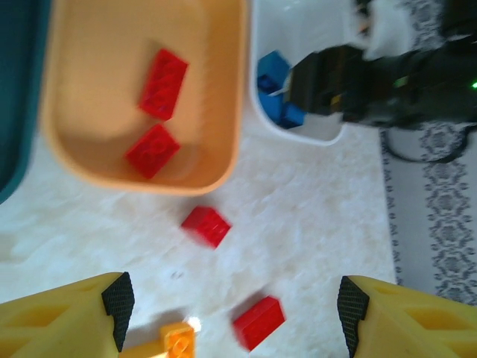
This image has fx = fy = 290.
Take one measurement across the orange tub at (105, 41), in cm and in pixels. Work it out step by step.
True span ~ 16.6 cm
Edges: (44, 86), (241, 99)
Apparent span = sqrt((241 - 44)**2 + (99 - 86)**2) = 197 px
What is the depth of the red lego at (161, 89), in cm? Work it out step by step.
True span ~ 6.7 cm
Edges: (153, 115), (173, 54)
Apparent span = sqrt((173 - 153)**2 + (115 - 54)**2) = 64 px
Distance = focal length * true span / apparent span = 290 * 6.7 / 64 = 30.4 cm
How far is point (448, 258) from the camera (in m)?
0.556
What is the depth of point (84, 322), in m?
0.066
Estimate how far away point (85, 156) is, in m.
0.264
